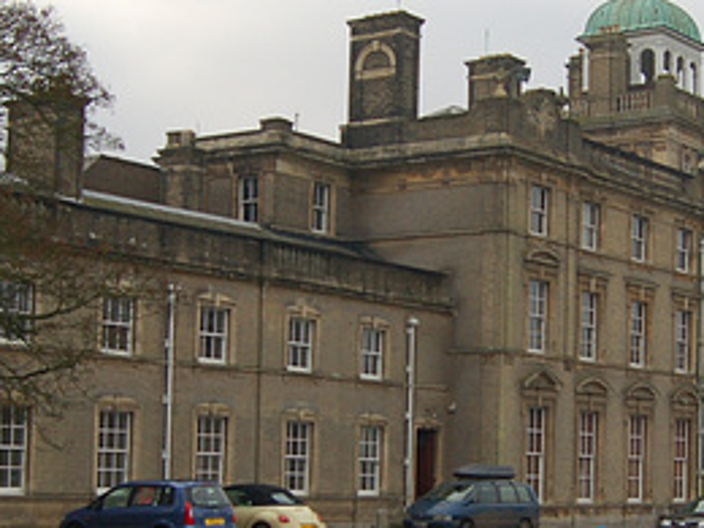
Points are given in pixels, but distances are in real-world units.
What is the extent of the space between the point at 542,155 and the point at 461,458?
33.2 feet

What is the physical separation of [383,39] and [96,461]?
21.6 metres

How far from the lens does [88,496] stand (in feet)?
130

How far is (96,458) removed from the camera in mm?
40027

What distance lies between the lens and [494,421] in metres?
52.0

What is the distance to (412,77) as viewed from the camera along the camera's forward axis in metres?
55.5

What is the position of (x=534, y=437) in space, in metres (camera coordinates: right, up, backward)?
(6.01, -5.70, -54.39)

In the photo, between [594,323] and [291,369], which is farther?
[594,323]

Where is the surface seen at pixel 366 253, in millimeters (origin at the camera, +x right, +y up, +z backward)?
(492, 363, -54613)

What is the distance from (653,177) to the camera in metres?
61.3

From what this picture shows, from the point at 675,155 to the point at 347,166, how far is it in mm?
22622

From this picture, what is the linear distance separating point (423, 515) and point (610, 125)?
34.4m

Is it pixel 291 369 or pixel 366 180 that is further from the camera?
pixel 366 180

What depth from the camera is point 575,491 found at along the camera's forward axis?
56337 millimetres

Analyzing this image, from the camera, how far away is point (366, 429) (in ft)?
161

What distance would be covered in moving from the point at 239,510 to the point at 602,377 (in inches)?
922

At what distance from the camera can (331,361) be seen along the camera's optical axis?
47.4m

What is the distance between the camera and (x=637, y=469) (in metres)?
60.2

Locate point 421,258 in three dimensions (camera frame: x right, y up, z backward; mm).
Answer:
(2252, 180, -53736)

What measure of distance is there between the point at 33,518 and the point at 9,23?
18.4 meters
